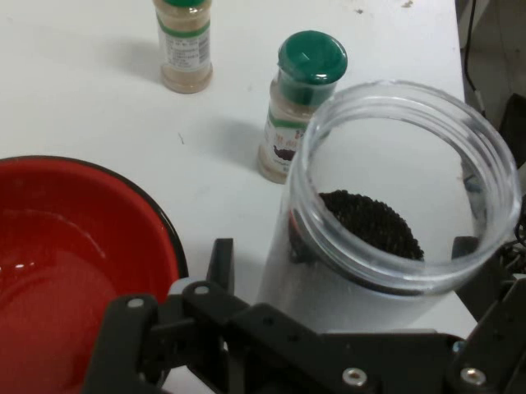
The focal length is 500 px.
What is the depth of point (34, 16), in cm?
39.5
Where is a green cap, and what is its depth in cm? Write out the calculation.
Position in the image: (313, 57)
Edge pixels: (313, 30), (313, 104)
Apparent size = 104 - 30 = 74 px
True size: about 3.9 cm
Depth = focal length * true size / apparent size = 500 * 3.9 / 74 = 26.4 cm
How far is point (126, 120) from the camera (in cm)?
35.5
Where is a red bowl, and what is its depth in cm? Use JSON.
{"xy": [86, 240], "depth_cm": 28.3}
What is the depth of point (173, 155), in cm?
34.4
